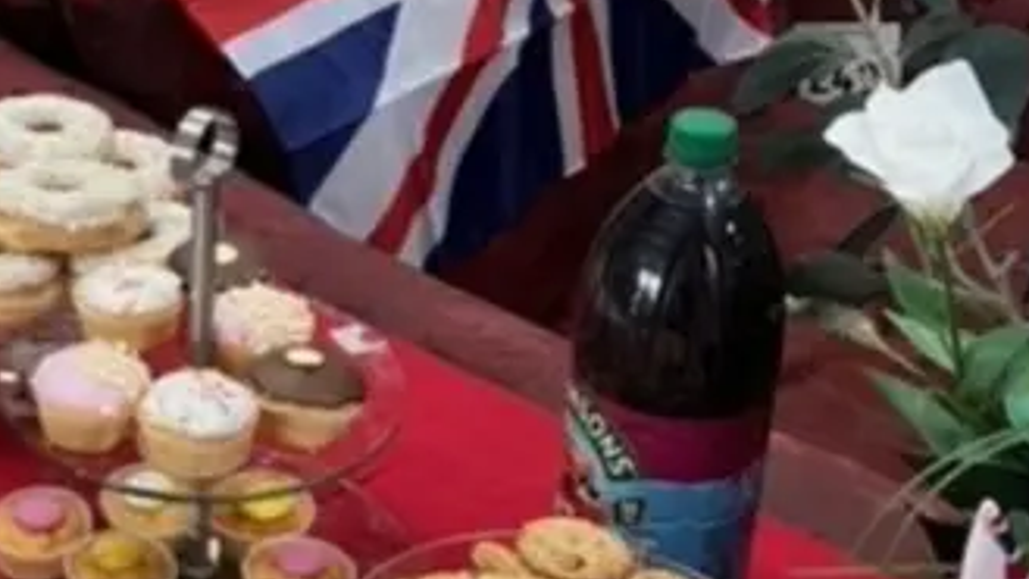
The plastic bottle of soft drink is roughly 0.12 meters across.
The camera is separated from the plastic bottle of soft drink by 1.97 meters.
